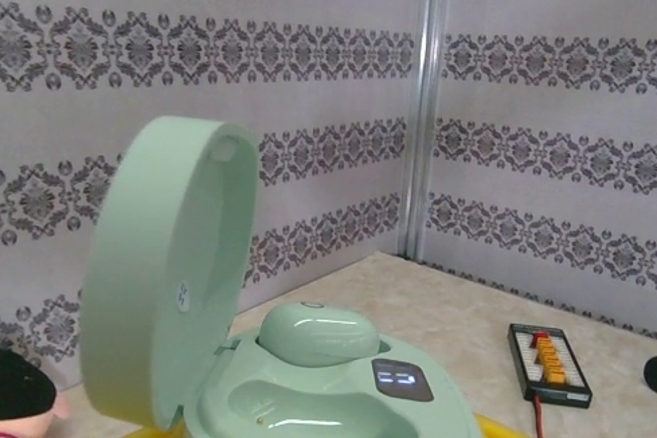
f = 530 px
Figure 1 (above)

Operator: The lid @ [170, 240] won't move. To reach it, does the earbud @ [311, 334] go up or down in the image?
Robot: Up
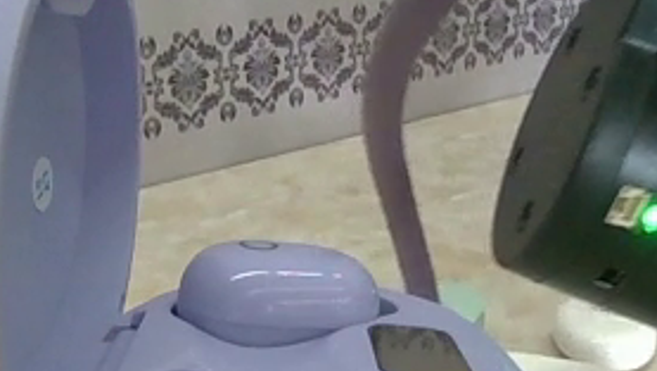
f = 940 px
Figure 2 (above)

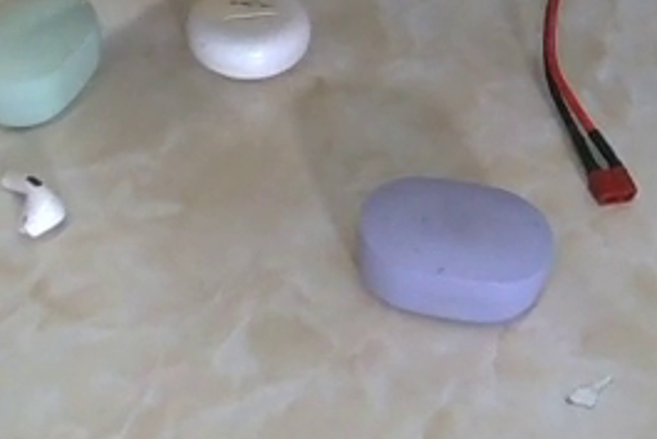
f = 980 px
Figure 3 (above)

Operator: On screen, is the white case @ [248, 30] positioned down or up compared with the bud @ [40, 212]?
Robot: Up
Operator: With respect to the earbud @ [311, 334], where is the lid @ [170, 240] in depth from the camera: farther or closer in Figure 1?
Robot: Closer
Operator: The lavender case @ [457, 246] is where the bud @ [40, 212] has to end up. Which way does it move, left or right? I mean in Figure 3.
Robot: Right
